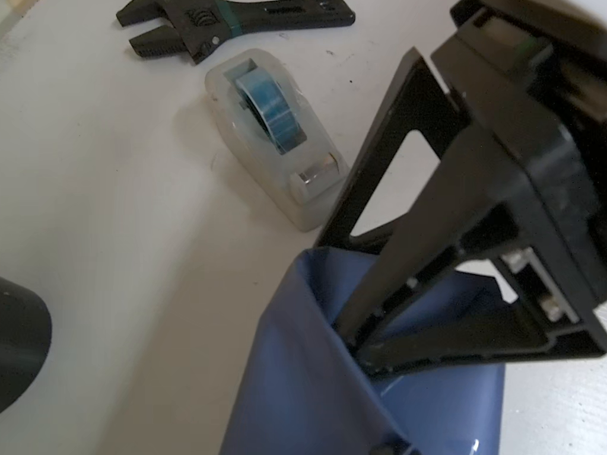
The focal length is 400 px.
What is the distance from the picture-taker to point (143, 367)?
26.9 centimetres

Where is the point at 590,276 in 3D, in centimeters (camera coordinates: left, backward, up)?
(-5.9, -7.0, -0.9)

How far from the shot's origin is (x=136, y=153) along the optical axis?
13.37 inches

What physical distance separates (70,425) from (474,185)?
27.6 centimetres

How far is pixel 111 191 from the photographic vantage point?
329 mm

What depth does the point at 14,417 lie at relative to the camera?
0.885ft

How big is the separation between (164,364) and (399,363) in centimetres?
19.7

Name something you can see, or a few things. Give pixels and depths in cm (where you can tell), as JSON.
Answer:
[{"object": "slate-blue wrapping paper sheet", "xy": [323, 447]}, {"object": "black adjustable wrench", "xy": [231, 18], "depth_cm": 37.4}, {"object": "clear plastic tape dispenser", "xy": [270, 139]}]

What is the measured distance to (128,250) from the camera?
0.306 m

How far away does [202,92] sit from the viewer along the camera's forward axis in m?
0.359

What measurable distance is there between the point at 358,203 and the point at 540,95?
2.91 inches

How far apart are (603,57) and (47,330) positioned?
315 millimetres

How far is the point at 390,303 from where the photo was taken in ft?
0.320

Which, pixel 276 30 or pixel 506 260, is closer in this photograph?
pixel 506 260

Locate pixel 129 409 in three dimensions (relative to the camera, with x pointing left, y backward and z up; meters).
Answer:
(0.097, -0.260, -0.101)

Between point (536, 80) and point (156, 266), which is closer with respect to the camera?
point (536, 80)

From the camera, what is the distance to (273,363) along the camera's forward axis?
0.123 meters

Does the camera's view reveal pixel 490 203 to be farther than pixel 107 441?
No
